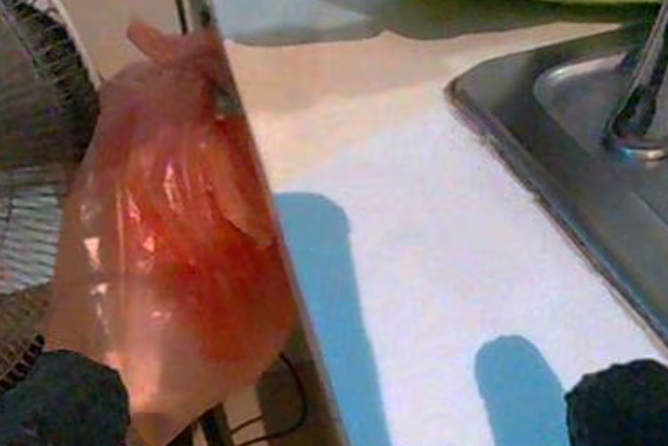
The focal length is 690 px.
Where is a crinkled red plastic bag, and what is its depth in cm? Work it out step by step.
Position in the image: (169, 284)
Edge pixels: (110, 80), (194, 417)
Size in the image = √((194 − 110)² + (417 − 80)²) = 347 px
Real size ≈ 24.9 cm
Depth = focal length × real size / size in the image = 690 × 24.9 / 347 = 49.5 cm
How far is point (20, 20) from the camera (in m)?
0.49
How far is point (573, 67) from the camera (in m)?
0.22
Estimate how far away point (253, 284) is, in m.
0.49
